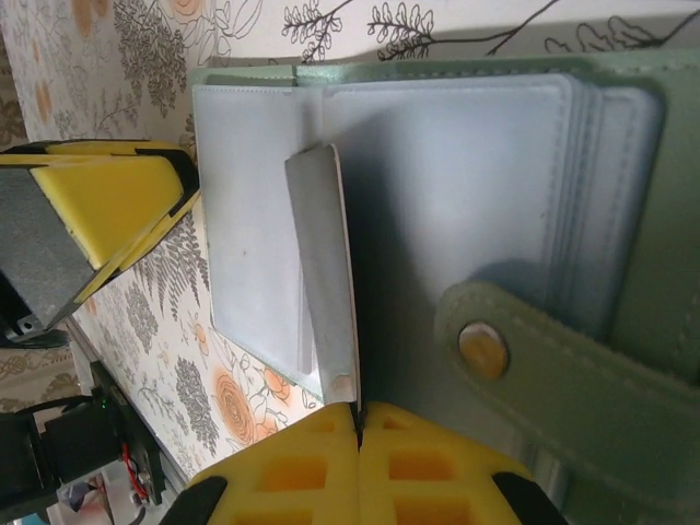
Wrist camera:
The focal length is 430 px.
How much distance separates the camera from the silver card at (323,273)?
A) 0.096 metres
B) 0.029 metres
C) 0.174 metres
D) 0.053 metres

A)

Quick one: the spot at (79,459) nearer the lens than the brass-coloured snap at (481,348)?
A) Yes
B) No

B)

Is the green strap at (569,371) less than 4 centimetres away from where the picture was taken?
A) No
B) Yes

A)

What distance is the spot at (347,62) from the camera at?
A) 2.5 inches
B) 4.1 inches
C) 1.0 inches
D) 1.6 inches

B)

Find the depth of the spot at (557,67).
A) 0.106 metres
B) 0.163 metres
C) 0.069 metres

C)

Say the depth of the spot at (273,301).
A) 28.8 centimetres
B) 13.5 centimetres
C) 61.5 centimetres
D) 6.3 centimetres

B)

